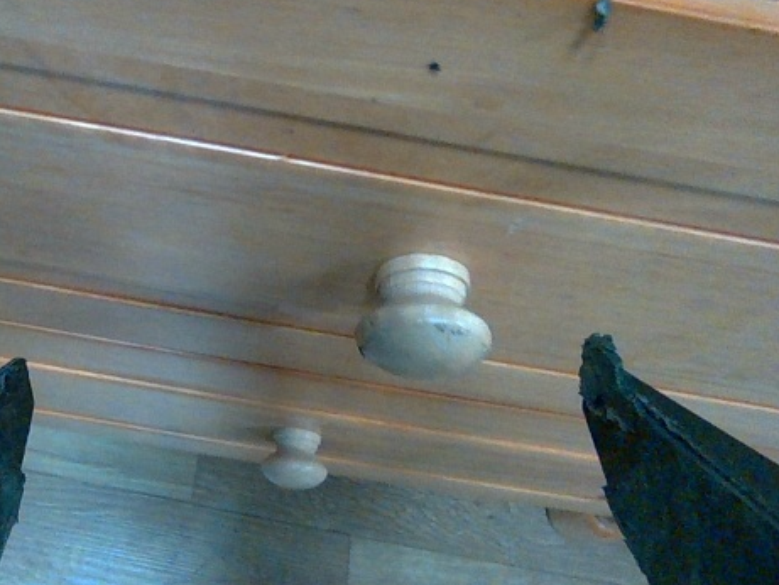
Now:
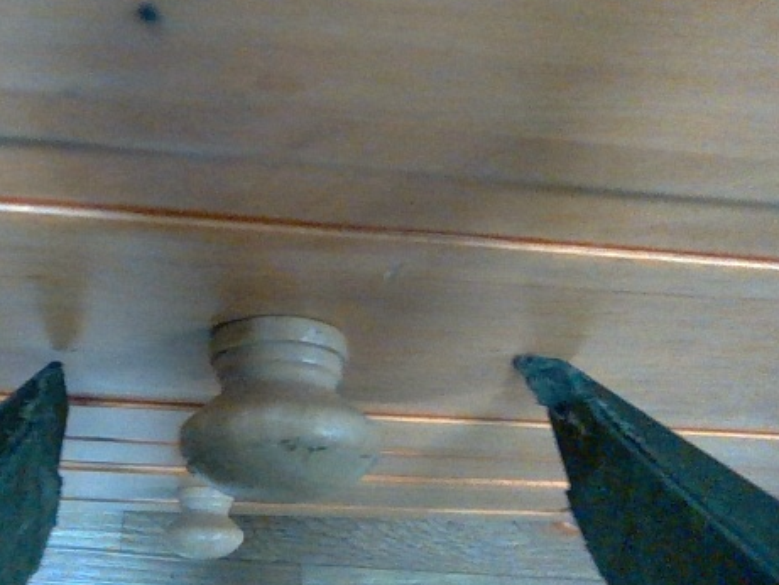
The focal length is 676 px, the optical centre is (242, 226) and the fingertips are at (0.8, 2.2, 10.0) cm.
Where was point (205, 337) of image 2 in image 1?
[375, 267]
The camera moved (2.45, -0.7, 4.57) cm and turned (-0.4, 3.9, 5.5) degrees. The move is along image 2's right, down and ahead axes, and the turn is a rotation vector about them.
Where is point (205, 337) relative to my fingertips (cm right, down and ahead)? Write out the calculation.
Match in image 1: (375, 267)
Lens distortion: small
With the camera's turn undone = (375, 267) rotated by (0.4, -3.9, -5.5) degrees = (331, 251)
Parallax in x = 331 - 205 = 126 px
Pixels from centre = 331 - 242 = 89 px
Depth = (focal length * move right - pixels from centre * move ahead) / parallax = (676 * 2.45 - 89 * 4.57) / 126 = (1656.2 - 406.73) / 126 = 1249.47 / 126 = 9.9 cm
Right of the camera = (x - centre x) * depth / focal length = (205 - 242) * 9.9 / 676 = -0.5 cm
Down from the camera = (y - centre y) * depth / focal length = (337 - 226) * 9.9 / 676 = 1.6 cm
From the fingertips = (right, down, depth) - fingertips = (-0.5, 1.6, 9.9) - (0.8, 2.2, 10.0) = (-1.3, -0.6, -0.1) cm
Between the fingers? yes
